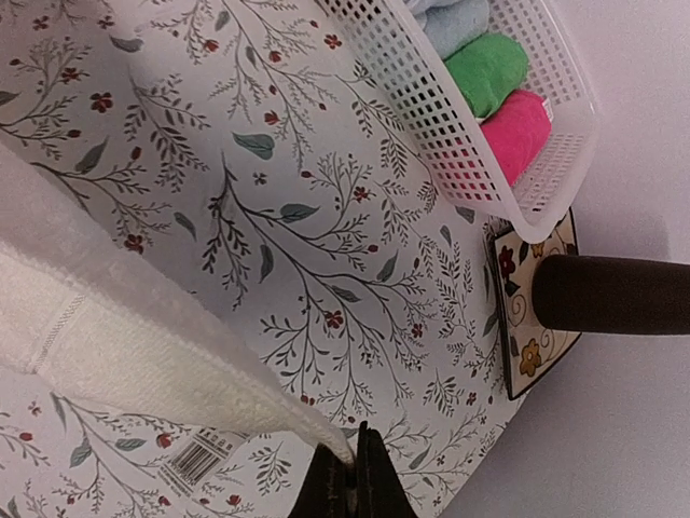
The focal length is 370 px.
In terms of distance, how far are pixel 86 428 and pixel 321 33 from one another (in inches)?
14.57

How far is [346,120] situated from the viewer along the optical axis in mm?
299

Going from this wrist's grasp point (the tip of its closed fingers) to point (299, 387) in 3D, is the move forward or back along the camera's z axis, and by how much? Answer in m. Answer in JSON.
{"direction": "forward", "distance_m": 0.186}

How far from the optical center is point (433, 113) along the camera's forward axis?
26.2 centimetres

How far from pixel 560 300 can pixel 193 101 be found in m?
0.43

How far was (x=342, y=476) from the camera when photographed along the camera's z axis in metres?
0.07

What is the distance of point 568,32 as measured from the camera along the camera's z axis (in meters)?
0.32

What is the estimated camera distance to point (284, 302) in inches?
10.76

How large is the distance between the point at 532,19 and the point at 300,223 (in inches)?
13.91

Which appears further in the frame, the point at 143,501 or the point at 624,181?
the point at 624,181

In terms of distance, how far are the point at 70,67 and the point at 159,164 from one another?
10.6 cm

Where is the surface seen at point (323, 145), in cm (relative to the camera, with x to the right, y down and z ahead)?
(-1.9, -9.0, 28.8)

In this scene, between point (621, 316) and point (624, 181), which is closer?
point (621, 316)

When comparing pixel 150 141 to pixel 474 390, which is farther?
pixel 474 390

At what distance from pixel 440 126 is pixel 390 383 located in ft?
0.75

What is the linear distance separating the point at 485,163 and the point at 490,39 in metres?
0.18

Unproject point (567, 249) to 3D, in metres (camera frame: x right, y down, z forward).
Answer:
(0.321, -0.010, 0.469)

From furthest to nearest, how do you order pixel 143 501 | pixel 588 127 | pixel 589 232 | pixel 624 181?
pixel 589 232
pixel 624 181
pixel 588 127
pixel 143 501

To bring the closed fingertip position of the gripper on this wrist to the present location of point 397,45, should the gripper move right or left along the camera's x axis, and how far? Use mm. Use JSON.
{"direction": "right", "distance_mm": 35}

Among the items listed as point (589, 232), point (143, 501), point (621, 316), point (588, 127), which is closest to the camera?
point (143, 501)

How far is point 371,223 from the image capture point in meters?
0.31

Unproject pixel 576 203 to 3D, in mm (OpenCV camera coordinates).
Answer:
(336, -79, 464)

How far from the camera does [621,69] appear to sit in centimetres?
30.0

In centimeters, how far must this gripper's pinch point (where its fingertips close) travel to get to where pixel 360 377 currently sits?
22.1

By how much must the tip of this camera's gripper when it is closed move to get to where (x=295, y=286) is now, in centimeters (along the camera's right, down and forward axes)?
(-4.0, -3.0, 18.5)

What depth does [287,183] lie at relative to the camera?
27.3cm

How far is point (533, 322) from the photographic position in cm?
42.7
